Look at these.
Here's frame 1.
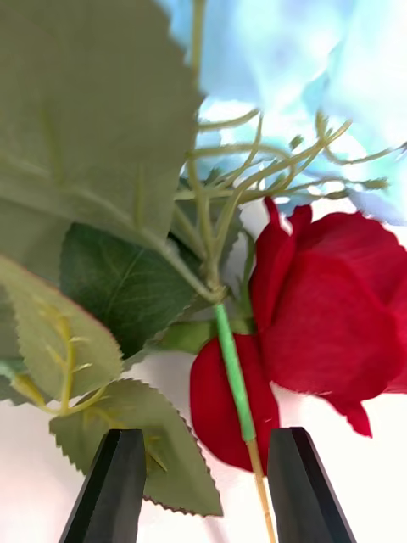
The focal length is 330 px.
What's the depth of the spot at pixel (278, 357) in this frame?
11 cm
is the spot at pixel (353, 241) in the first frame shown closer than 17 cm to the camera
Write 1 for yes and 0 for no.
1
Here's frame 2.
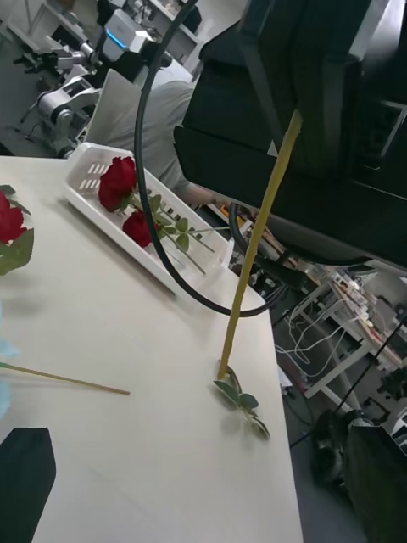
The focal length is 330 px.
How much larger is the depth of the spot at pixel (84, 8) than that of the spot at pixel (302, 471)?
314 cm
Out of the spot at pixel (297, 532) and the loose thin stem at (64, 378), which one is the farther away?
the spot at pixel (297, 532)
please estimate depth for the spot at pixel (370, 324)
304 cm
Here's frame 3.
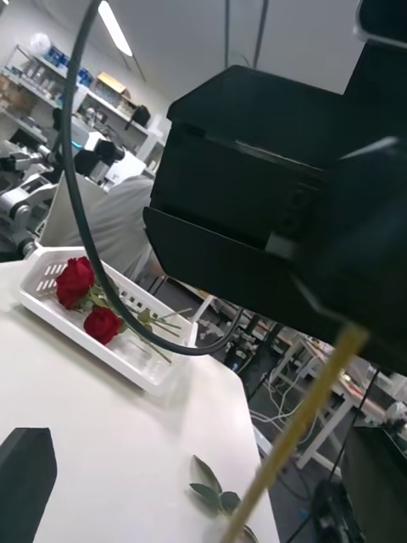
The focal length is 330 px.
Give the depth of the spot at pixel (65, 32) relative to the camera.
519 cm
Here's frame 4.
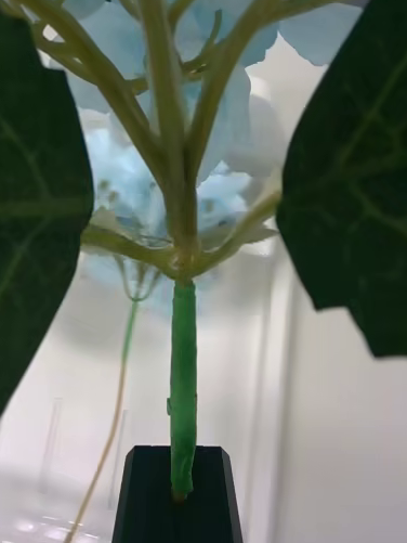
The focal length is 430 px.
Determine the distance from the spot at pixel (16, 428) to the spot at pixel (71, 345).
8 cm
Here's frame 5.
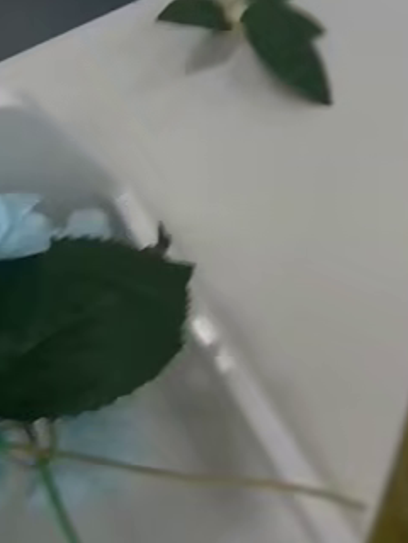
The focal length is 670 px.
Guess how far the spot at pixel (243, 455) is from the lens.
34 cm
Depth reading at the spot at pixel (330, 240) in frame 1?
11 cm
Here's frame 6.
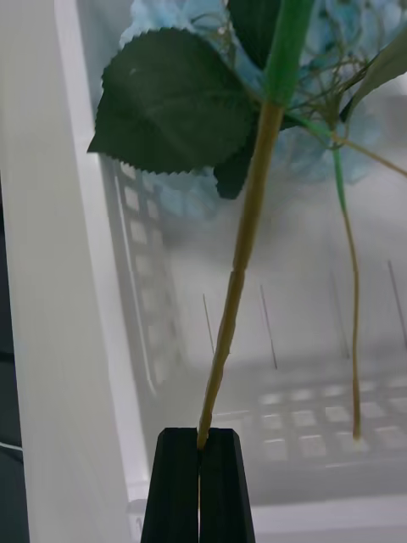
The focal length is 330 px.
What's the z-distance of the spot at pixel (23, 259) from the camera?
34 cm
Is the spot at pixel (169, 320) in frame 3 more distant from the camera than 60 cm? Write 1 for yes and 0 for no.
1
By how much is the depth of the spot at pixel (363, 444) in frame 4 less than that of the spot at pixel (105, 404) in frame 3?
21 cm
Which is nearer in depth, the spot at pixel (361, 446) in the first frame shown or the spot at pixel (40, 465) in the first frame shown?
the spot at pixel (40, 465) in the first frame shown
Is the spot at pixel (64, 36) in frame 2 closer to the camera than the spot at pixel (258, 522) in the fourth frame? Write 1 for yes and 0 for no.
0
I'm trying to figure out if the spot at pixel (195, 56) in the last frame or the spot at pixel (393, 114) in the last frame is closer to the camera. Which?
the spot at pixel (195, 56) in the last frame
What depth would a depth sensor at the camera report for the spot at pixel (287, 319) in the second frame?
404 cm
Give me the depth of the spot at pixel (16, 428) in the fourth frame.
36 cm
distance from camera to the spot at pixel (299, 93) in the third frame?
10 cm
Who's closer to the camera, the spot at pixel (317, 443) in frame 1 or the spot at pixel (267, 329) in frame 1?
the spot at pixel (267, 329) in frame 1
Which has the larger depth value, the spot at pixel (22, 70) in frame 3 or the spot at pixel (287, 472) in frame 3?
the spot at pixel (22, 70) in frame 3
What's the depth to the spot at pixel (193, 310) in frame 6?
30 cm
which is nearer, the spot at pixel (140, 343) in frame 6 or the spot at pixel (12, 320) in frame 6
the spot at pixel (140, 343) in frame 6
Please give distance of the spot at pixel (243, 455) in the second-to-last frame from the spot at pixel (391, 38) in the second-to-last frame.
31 cm
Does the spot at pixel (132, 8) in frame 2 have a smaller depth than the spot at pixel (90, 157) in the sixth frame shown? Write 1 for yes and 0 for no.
0
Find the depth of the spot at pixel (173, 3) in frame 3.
374 cm
